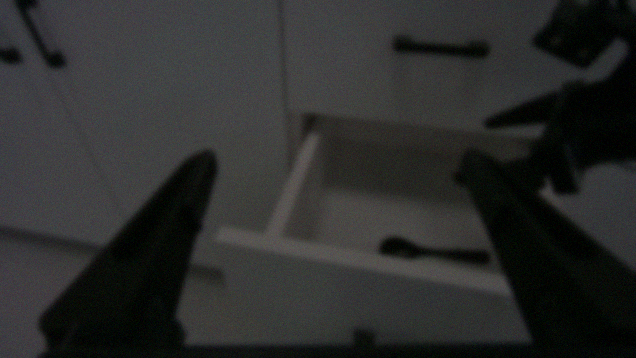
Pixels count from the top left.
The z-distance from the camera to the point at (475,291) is 27 cm.
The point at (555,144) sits 25 cm from the camera.
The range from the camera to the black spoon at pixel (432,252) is 48 cm.
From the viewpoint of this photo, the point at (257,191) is 57 cm away.
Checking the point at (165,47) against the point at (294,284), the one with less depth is the point at (294,284).
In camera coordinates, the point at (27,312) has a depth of 77 cm.
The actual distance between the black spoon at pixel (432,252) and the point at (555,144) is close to 26 cm.
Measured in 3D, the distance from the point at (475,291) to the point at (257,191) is 39 cm.
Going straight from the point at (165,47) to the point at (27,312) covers 75 cm.
